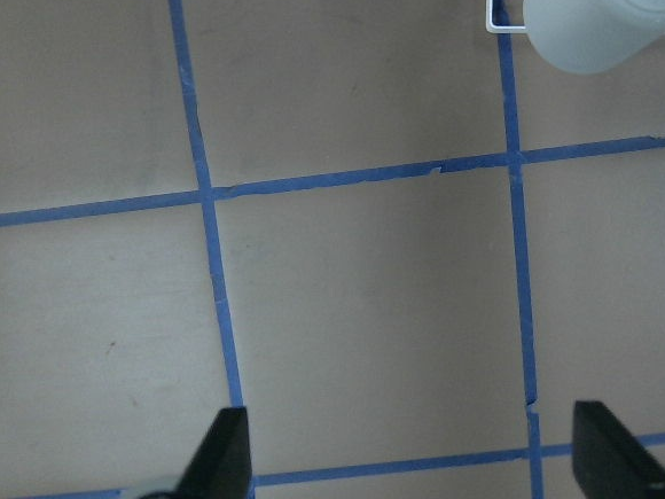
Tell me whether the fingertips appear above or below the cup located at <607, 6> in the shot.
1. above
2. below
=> 2. below
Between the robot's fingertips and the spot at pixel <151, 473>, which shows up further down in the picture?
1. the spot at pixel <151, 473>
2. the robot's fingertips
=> 1. the spot at pixel <151, 473>
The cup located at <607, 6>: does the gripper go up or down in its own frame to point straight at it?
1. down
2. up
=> 2. up
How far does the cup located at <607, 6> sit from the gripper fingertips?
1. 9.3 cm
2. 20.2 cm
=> 2. 20.2 cm
